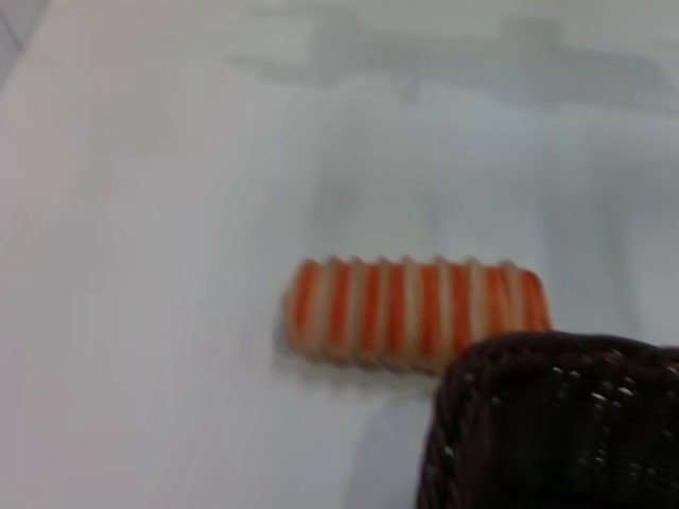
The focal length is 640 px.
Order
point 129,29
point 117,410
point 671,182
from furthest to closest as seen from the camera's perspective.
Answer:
1. point 129,29
2. point 671,182
3. point 117,410

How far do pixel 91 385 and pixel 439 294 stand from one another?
0.209 m

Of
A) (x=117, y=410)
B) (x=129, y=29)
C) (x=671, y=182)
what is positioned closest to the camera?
(x=117, y=410)

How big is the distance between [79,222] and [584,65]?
16.46 inches

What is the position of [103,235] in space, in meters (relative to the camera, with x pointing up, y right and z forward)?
(0.014, -0.155, 0.439)

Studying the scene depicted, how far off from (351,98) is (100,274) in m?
0.238

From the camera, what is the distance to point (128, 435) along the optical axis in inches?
14.34

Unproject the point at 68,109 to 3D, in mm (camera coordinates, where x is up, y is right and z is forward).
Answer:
(115, -205, 507)

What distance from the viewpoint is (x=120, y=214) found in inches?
17.69

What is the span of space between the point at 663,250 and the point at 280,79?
12.36 inches

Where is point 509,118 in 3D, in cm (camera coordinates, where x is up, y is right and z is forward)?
(11.0, 13.9, 51.1)

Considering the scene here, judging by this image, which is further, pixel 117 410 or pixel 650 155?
pixel 650 155

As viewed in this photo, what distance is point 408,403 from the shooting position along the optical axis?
1.240ft

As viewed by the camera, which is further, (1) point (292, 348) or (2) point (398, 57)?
(2) point (398, 57)

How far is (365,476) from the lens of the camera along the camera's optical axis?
1.164ft

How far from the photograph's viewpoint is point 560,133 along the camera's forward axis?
1.646 ft

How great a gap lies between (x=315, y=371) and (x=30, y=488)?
0.165 m

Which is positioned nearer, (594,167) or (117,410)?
(117,410)

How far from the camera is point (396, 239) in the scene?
1.461ft

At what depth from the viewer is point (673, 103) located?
0.519 m

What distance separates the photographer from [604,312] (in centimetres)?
41.5

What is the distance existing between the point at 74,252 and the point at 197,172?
102 millimetres

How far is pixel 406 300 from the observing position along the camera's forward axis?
0.372m
